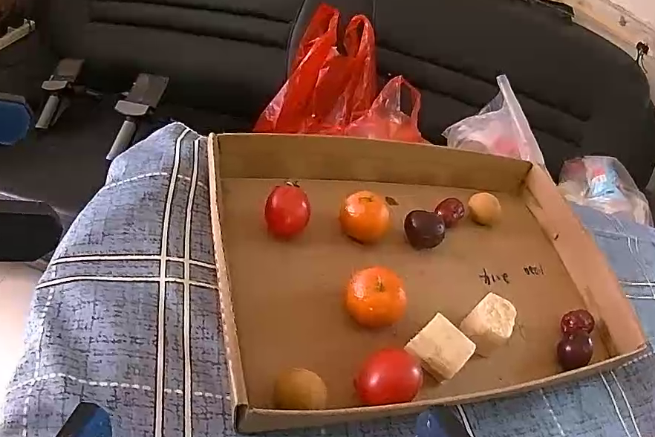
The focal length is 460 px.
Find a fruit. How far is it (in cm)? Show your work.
Position in the image: (374, 299)
Opposite edges: (344, 296), (406, 296)
Size in the image = 406 - 344 = 62 px
Actual size ≈ 3.6 cm
Depth = focal length · actual size / size in the image = 460 · 3.6 / 62 = 26.7 cm
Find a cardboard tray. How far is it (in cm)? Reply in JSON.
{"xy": [284, 312], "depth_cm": 26.7}
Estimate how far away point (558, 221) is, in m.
0.340
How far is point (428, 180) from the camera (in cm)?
36.6
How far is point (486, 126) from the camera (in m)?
0.868
